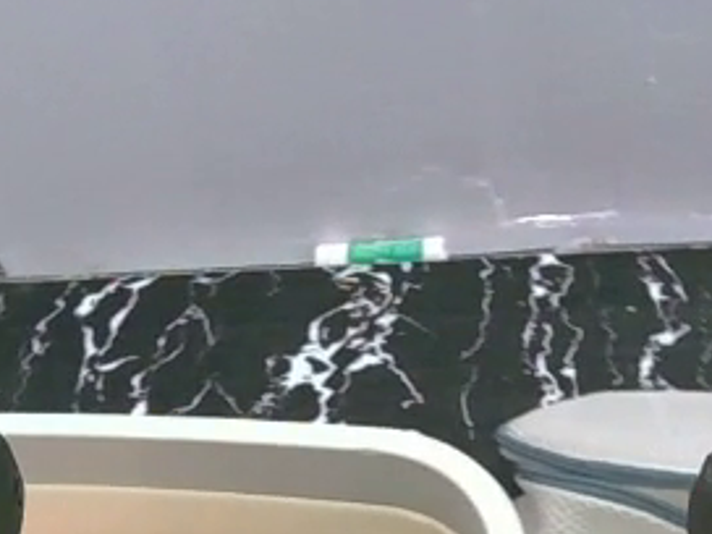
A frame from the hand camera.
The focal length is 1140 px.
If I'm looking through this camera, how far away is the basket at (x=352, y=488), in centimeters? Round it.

Around 31 centimeters

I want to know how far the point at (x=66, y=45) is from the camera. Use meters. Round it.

Around 0.66 meters

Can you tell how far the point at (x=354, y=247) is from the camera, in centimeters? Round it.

Around 70 centimeters

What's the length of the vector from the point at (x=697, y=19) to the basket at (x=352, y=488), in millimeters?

Around 391 millimeters

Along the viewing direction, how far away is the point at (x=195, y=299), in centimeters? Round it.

Around 69 centimeters

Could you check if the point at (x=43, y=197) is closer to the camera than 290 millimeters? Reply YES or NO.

NO

